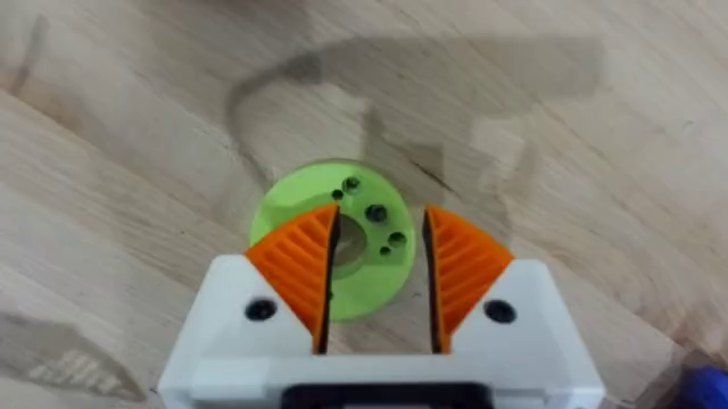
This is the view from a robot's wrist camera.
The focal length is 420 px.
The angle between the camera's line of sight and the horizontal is 76°.
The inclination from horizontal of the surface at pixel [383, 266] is 1°.
